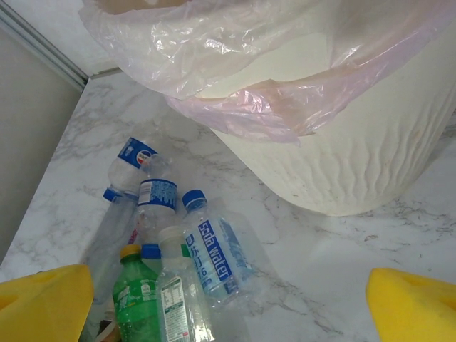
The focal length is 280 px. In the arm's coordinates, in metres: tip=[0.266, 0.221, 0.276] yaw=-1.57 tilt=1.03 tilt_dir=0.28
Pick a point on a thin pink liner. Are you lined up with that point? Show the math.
Thin pink liner: pixel (249, 107)
Where the gripper would land if it went straight down: (332, 321)
Error right in the picture ≈ 0.006 m, ignoring height (the point only appears left of the landing spot because of the viewpoint)
Error up in the picture ≈ 0.084 m
Picture right, in the arm's axes = (cos(yaw), sin(yaw)) = (cos(-1.57), sin(-1.57)) = (0.001, -1.000)
Picture up, in the arm's axes = (-sin(yaw), cos(yaw)) = (1.000, 0.001)
Move = error right * picture right + error up * picture up = 0.006 * (0.001, -1.000) + 0.084 * (1.000, 0.001) = (0.084, -0.006) m
New position = tip + move = (0.266, 0.221) + (0.084, -0.006) = (0.350, 0.215) m
Distance to move = sqrt(0.084^2 + (-0.006)^2) = 0.084 m
Lined up (within 0.02 m)? 0.084 >= 0.02, so no
